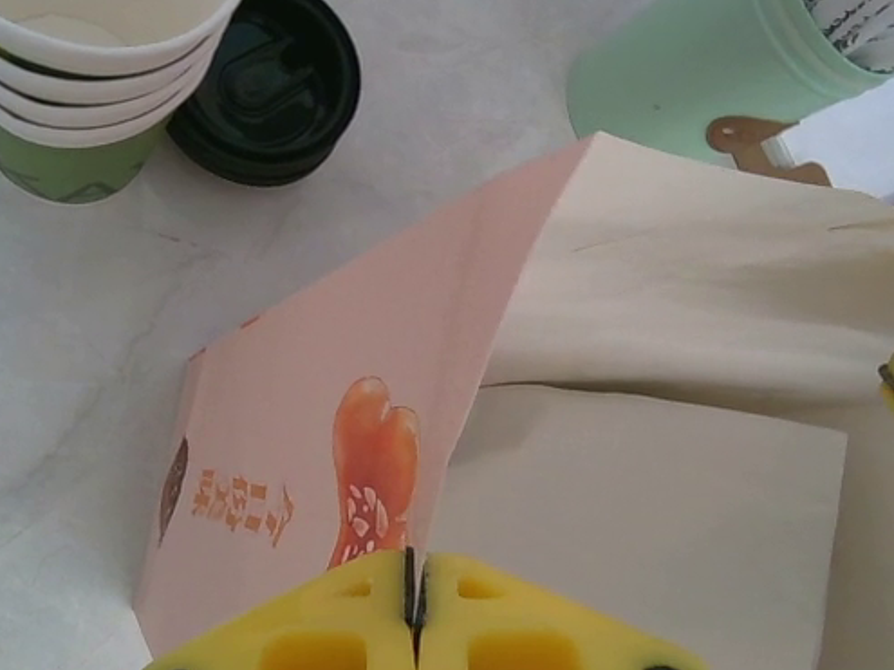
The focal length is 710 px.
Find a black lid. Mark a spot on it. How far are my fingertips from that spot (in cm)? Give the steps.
Where the fingertips would meet: at (416, 592), depth ≈ 9.3 cm
Black lid: at (270, 109), depth ≈ 32.8 cm
Ahead = object depth − fingertip depth = 32.8 − 9.3 = 23.5 cm
Right of the fingertips ≈ -6.6 cm
Down from the fingertips ≈ -13.5 cm
Total distance = √(ahead² + right² + down²) = √(23.5² + (-6.6)² + (-13.5)²) = 27.9 cm
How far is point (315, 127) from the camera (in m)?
0.332
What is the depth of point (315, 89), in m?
0.338
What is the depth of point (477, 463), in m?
0.267
